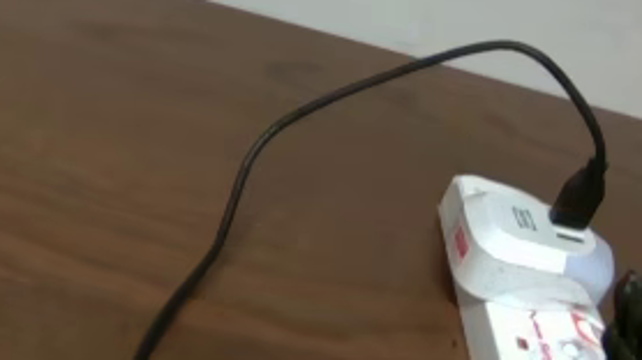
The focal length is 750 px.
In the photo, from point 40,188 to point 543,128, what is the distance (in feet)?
1.22

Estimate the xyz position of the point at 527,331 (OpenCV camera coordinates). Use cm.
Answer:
(8.6, 6.3, 34.1)

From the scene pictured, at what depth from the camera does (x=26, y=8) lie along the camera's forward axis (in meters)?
0.51

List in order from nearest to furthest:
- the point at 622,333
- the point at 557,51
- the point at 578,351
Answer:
the point at 622,333, the point at 578,351, the point at 557,51

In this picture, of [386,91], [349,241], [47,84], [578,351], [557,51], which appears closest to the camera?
[578,351]

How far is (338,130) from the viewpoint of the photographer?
489mm

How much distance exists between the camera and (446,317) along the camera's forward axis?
1.234 ft

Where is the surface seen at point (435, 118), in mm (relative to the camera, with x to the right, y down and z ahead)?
(78, -44, 541)

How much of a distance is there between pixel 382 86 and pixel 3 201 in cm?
30.2

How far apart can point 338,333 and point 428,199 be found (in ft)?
0.43

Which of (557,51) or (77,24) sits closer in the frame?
(77,24)

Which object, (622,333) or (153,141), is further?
(153,141)

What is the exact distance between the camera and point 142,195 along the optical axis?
38.1 centimetres

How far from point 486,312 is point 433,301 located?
39 millimetres

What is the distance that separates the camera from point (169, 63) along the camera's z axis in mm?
497

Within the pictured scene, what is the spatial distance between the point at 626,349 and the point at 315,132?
1.275 feet

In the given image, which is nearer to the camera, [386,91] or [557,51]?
[386,91]

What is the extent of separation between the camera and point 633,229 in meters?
0.49

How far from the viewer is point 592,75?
633mm

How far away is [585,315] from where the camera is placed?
356 mm

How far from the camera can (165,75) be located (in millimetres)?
484

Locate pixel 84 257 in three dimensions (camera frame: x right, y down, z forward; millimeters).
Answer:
(-108, 35, 335)

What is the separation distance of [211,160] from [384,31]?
246mm
